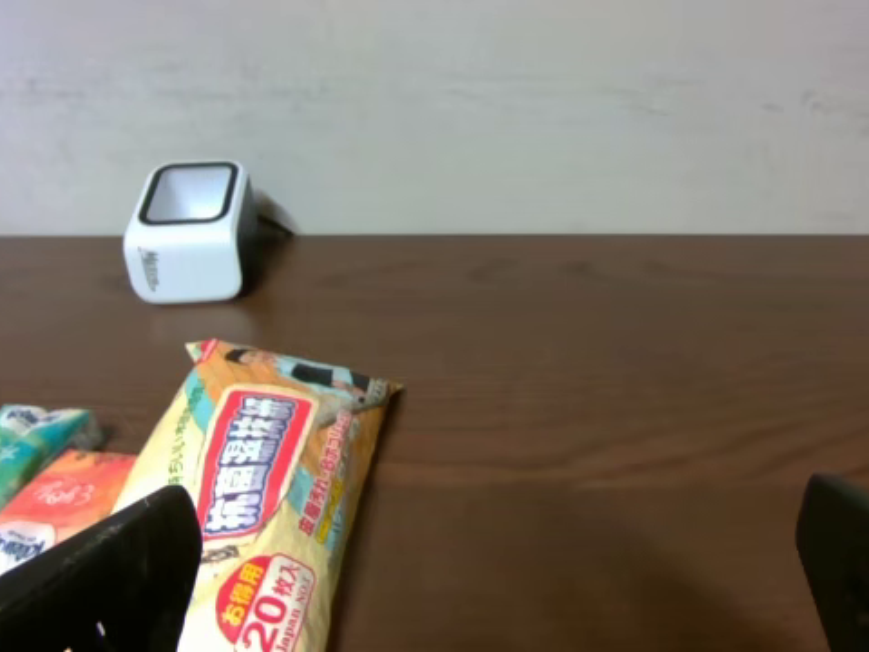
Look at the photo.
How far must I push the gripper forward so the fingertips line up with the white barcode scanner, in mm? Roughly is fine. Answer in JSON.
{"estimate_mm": 375}

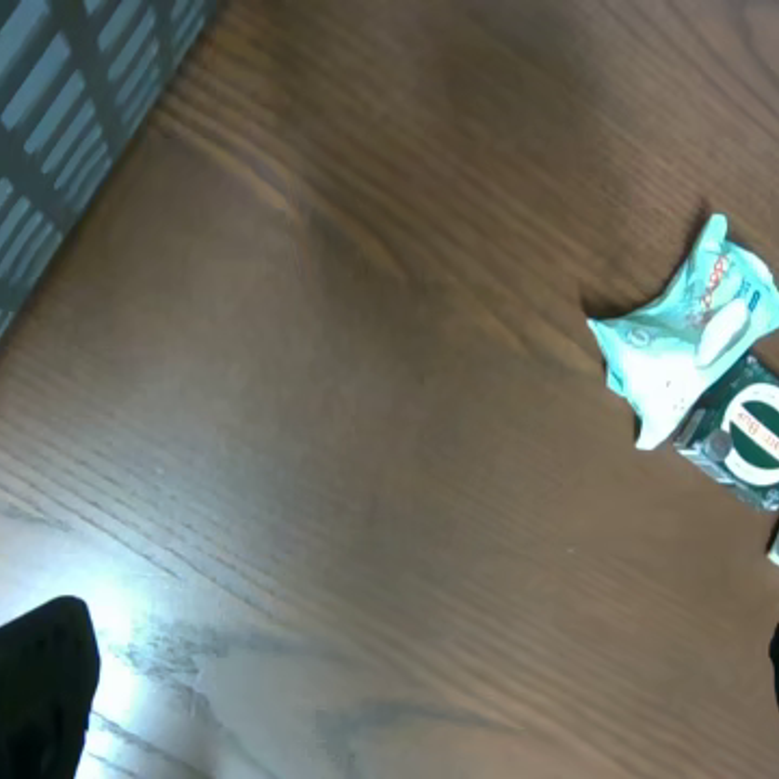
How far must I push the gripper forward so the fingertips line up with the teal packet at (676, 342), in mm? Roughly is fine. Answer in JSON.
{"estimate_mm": 267}

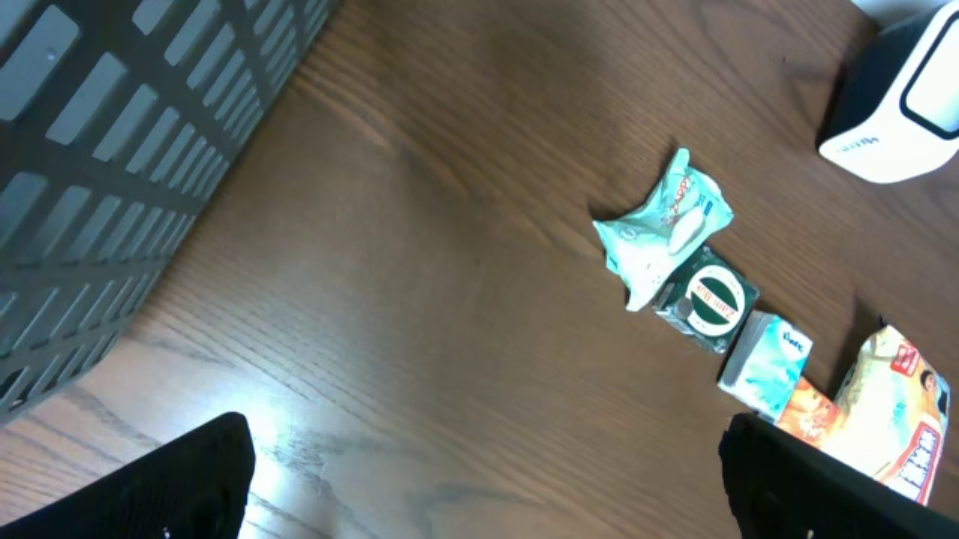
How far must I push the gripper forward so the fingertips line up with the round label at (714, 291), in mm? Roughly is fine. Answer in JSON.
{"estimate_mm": 266}

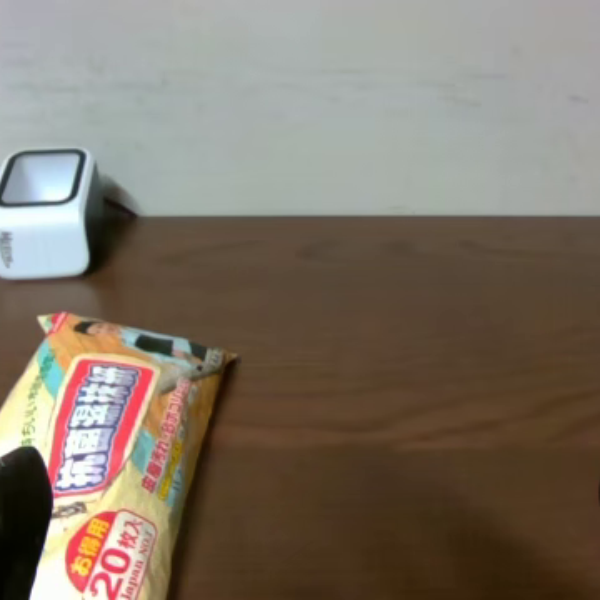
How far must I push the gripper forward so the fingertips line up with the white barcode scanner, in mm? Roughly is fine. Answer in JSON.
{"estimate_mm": 376}

